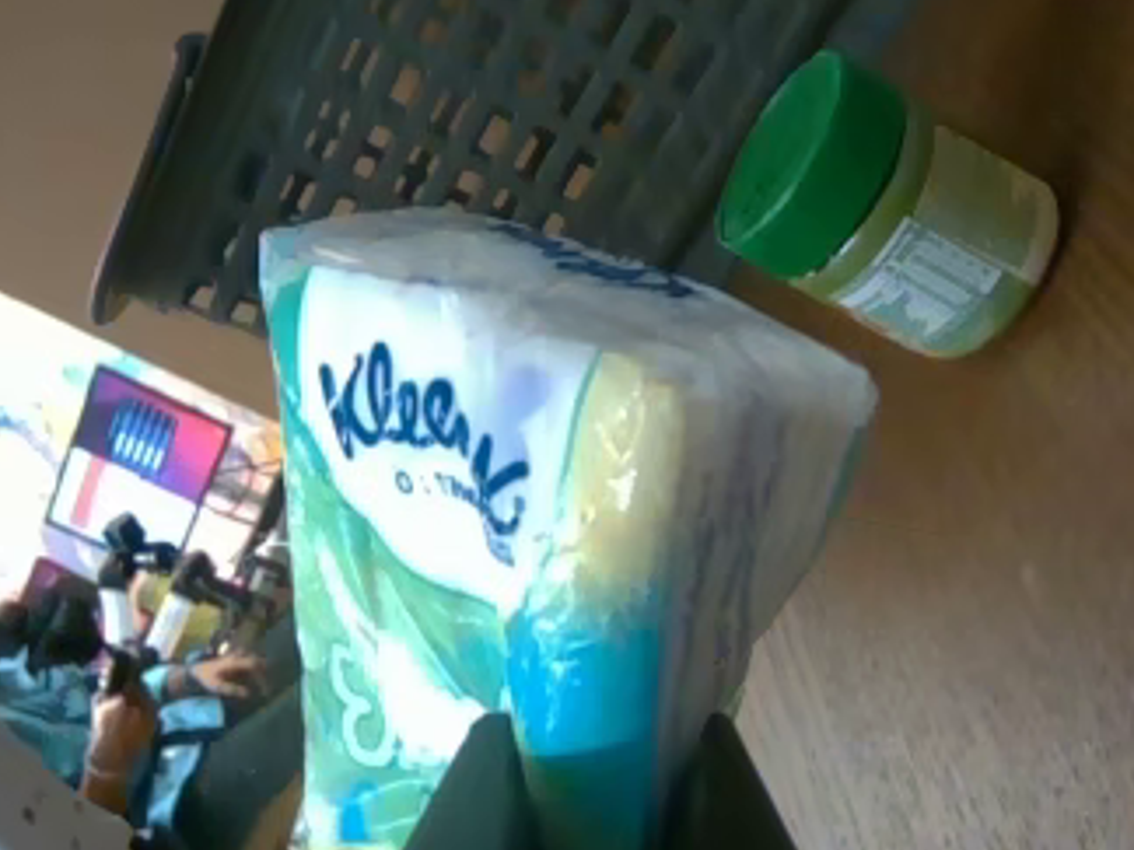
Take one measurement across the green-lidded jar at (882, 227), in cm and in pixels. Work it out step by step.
Physical size ≈ 5.8 cm
Edge pixels: (840, 305), (938, 128)
Size in the image = sqrt((938 - 840)^2 + (305 - 128)^2) = 202 px
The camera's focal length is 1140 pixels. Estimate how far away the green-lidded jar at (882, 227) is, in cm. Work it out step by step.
Distance = focal length * physical size / size in the image = 1140 * 5.8 / 202 = 32.7 cm
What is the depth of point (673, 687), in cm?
8.1
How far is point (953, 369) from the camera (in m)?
0.361
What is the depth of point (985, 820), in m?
0.263
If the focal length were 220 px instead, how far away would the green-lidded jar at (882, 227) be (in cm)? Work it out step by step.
Distance = focal length * physical size / size in the image = 220 * 5.8 / 202 = 6.3 cm
